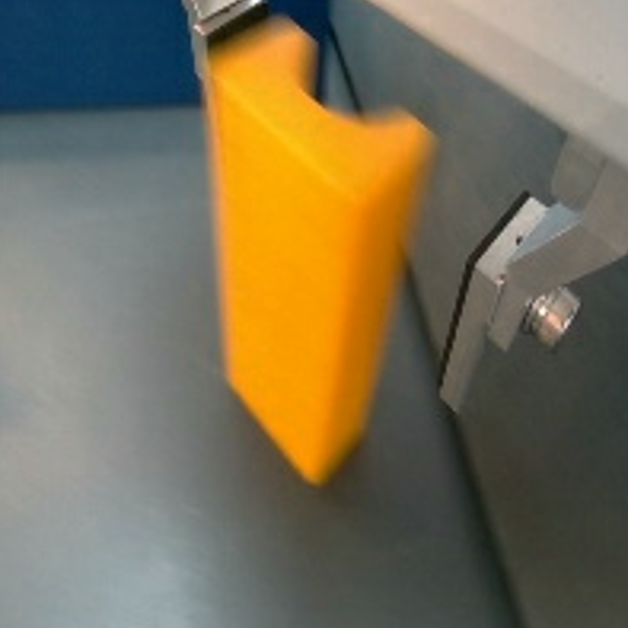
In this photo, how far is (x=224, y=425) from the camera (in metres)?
0.188

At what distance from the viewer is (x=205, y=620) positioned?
154 mm

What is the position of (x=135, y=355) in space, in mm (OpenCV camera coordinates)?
(-72, 13, 200)

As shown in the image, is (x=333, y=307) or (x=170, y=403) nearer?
(x=333, y=307)

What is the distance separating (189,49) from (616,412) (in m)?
0.231

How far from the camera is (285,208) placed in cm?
11.9

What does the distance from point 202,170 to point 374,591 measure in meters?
0.174

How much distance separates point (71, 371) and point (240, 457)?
0.238 ft

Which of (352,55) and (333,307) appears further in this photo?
(352,55)

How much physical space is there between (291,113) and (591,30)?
0.065 meters

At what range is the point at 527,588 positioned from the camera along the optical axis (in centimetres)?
15.3

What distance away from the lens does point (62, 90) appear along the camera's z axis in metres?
0.265

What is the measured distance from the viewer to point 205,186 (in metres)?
0.252

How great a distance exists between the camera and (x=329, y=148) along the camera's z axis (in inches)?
4.26

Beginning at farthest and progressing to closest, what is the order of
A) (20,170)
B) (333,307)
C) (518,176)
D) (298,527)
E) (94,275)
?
(20,170), (94,275), (518,176), (298,527), (333,307)

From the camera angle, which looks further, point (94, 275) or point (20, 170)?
point (20, 170)

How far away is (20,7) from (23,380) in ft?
0.455

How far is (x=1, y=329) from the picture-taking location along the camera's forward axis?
0.201 metres

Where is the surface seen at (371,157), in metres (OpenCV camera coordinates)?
(0.012, -0.025, 0.108)

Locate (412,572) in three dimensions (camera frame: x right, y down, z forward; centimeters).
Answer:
(3.4, 6.6, 16.7)

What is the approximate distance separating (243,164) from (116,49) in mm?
172

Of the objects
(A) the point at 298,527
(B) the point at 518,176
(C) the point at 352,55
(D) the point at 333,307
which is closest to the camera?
(D) the point at 333,307

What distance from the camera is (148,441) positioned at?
0.599 ft
